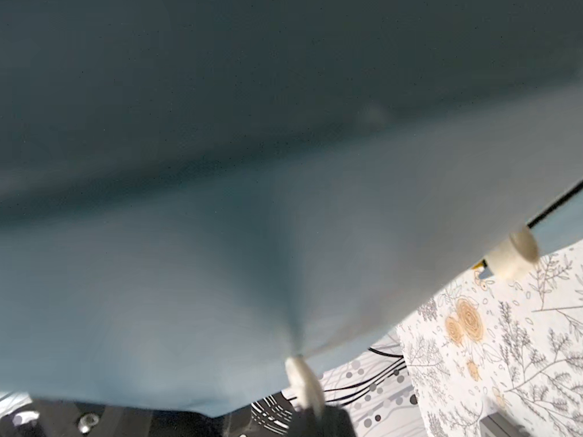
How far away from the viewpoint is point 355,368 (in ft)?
2.085

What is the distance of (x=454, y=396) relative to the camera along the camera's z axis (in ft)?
1.442

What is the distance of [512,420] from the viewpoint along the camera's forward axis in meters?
0.336

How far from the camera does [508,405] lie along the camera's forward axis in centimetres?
33.8

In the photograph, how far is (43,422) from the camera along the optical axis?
0.567ft

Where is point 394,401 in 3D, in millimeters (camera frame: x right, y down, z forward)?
(173, 283, 635)

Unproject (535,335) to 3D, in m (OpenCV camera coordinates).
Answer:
(0.185, 0.082, 0.281)

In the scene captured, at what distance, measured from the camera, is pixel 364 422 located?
62.5 centimetres

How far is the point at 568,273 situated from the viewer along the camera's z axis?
0.774 feet

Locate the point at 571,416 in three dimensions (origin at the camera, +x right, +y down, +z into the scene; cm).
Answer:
(20.1, 13.2, 26.4)

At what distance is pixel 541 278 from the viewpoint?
25.9 centimetres

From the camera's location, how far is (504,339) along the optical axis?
318 mm
